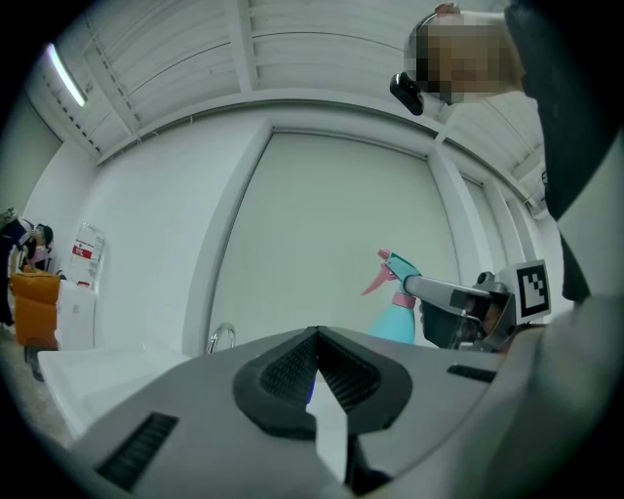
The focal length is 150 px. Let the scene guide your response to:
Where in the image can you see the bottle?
[395,317]

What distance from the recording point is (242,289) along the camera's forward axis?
2.142 feet

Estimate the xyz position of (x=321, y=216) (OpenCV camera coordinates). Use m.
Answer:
(0.041, -0.187, 0.814)

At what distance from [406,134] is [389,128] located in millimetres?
168

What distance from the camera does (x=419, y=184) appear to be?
1.00 m

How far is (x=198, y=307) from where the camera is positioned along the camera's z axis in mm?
537

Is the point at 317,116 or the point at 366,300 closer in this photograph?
the point at 366,300

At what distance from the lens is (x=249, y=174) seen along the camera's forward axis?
881mm

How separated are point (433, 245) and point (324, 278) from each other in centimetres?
76.8

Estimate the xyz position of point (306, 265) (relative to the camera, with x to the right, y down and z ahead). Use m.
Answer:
(-0.036, 0.077, 0.715)

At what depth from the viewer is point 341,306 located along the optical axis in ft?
2.16

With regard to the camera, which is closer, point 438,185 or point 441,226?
point 441,226

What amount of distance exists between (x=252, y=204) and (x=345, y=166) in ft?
2.33

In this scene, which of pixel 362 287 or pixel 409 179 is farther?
pixel 409 179

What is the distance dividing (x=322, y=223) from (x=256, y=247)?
371 millimetres

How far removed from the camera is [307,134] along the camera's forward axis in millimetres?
1102

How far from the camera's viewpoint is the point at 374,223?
82.7cm

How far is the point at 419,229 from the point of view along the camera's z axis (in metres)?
0.84
